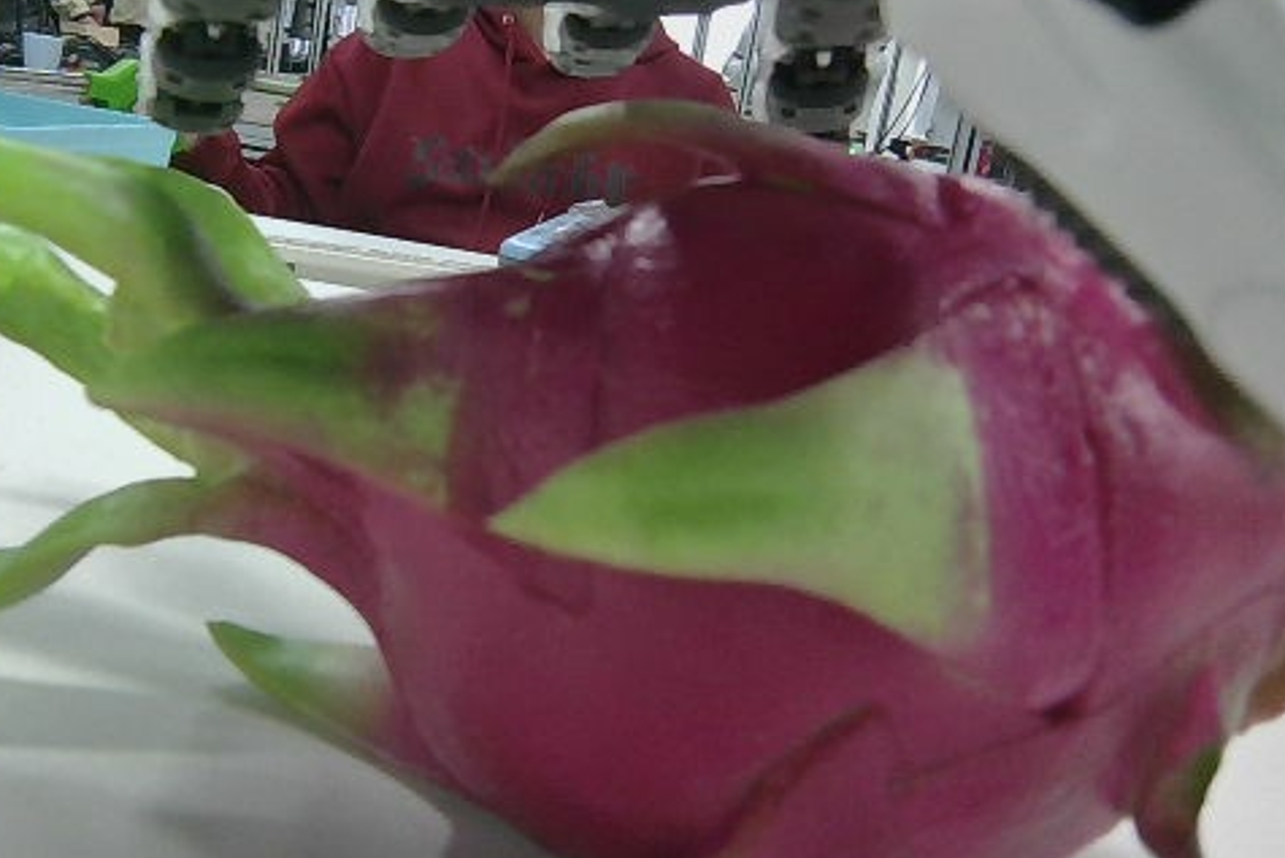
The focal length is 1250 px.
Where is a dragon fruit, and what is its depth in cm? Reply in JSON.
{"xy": [796, 545], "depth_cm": 11.4}
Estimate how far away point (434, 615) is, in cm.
14.9
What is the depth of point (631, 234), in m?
0.157
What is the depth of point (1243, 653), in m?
0.139
